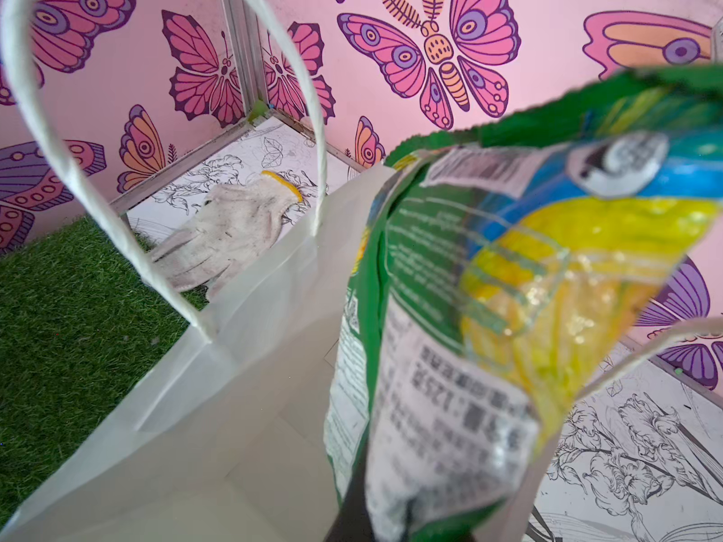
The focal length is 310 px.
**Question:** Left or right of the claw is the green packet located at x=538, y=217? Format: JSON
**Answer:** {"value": "right"}

